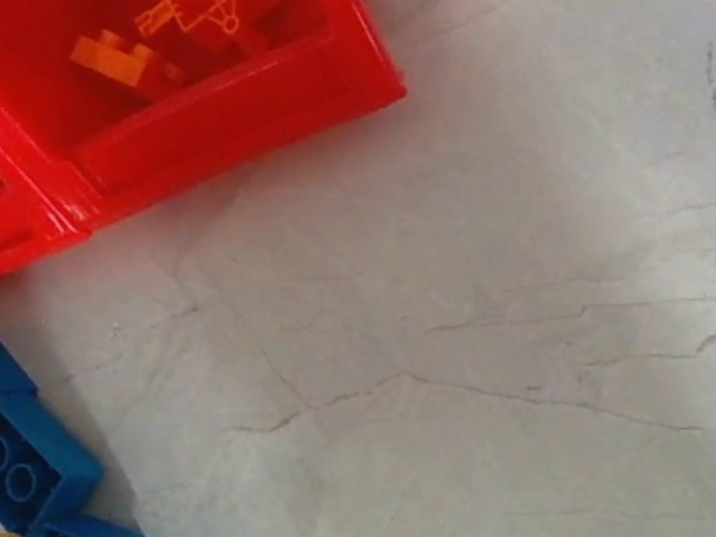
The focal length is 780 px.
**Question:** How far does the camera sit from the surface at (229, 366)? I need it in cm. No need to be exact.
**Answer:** 28 cm

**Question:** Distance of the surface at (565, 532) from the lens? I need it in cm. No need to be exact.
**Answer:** 23 cm

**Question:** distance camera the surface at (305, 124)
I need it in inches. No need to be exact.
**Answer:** 9 in

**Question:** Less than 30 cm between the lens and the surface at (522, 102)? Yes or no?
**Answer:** yes

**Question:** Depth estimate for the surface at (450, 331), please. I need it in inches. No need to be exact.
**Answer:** 10 in

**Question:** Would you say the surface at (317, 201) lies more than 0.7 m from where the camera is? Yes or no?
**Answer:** no

